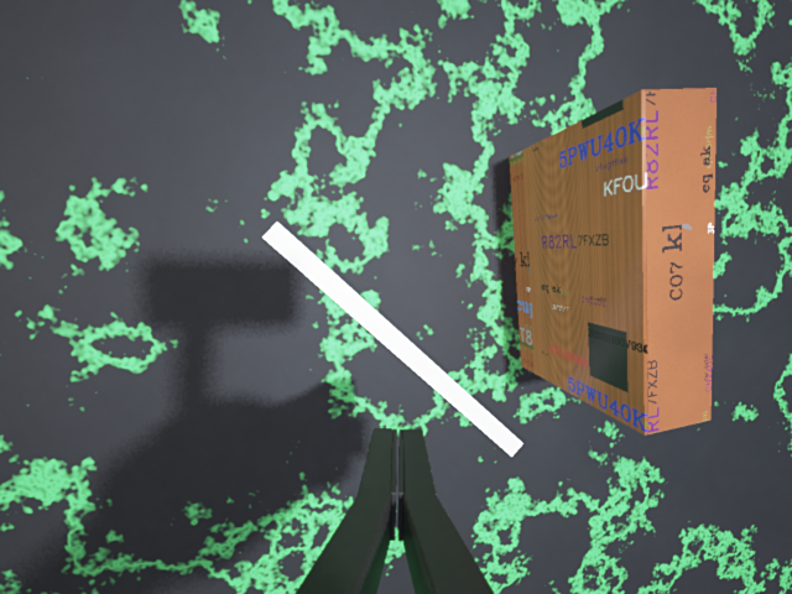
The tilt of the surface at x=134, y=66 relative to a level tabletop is 0 degrees.
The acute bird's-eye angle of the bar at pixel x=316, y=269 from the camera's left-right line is 43 degrees.
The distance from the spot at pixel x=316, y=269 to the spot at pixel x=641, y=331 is 14.1 cm.
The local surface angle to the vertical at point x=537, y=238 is 0 degrees.
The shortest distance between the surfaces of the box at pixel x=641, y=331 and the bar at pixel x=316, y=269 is 3.3 cm.
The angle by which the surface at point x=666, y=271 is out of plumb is 90 degrees.
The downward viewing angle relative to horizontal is 77 degrees.
